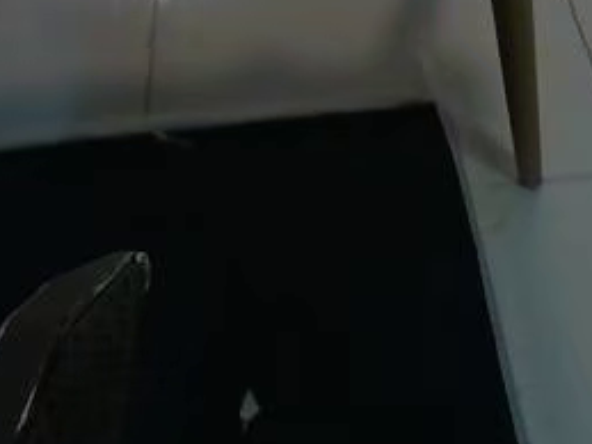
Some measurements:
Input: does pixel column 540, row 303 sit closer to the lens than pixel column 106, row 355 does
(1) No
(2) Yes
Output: 1
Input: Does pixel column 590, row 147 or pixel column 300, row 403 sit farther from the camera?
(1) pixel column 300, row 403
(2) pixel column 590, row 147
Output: 2
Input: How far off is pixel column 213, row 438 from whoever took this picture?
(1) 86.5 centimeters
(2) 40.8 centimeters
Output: 1
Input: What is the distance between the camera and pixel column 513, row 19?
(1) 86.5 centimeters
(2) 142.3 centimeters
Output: 1
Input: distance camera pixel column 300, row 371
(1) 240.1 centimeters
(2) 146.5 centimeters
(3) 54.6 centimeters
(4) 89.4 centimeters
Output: 4
